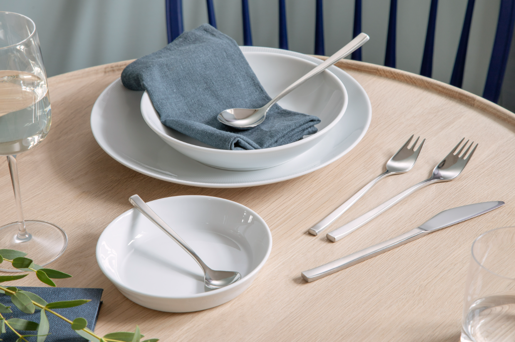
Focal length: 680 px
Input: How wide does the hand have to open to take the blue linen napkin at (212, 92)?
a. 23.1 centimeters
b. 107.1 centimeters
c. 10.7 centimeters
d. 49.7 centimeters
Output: c.
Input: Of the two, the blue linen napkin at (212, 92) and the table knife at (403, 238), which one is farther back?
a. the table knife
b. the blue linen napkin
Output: b.
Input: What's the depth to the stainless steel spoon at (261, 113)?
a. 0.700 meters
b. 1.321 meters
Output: a.
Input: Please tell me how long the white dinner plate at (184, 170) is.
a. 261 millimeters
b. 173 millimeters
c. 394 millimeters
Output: a.
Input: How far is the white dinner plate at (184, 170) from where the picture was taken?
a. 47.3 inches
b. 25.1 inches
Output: b.
